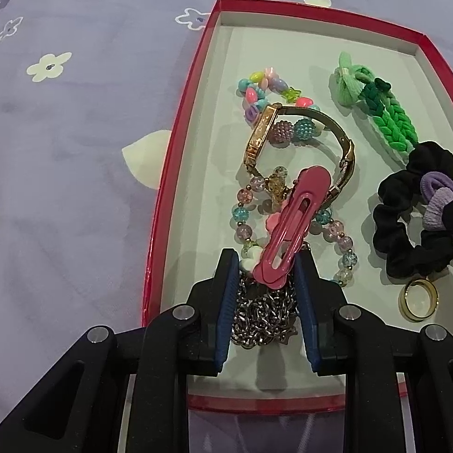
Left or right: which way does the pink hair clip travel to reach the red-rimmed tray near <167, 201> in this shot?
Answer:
Left
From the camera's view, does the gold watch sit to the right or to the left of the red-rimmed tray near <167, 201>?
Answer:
Right
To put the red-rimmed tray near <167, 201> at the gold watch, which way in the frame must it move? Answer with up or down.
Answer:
Up
